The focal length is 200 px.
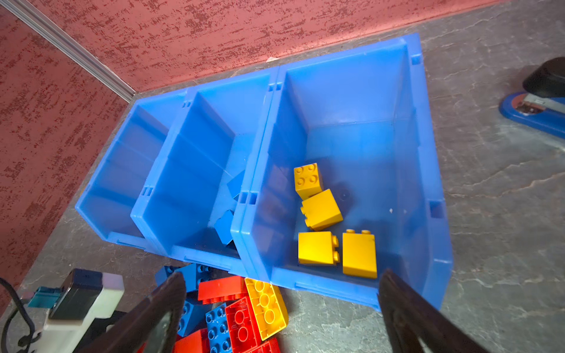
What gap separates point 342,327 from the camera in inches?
8.41

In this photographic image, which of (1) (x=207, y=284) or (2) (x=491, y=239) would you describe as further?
(1) (x=207, y=284)

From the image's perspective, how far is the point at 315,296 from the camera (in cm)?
23.5

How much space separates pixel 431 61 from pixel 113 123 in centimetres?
90.3

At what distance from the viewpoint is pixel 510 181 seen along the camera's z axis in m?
0.212

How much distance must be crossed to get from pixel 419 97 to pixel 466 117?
147 millimetres

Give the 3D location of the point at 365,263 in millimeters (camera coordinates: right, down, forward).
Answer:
(87, 85, 199)

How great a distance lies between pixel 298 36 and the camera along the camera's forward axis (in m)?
0.439

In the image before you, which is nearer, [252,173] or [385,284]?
[385,284]

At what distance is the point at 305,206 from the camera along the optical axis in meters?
0.247

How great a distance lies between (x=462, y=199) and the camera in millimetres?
221

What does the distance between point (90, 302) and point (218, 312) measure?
12.9 cm

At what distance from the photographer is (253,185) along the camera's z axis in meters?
0.195

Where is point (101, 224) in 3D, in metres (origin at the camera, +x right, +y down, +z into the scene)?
(-0.288, 0.078, 0.320)

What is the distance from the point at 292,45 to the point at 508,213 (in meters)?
0.456

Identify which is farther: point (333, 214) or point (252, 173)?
point (333, 214)

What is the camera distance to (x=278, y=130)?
0.755ft

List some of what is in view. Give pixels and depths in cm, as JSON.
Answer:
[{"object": "end bin", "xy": [410, 46], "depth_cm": 19.7}]
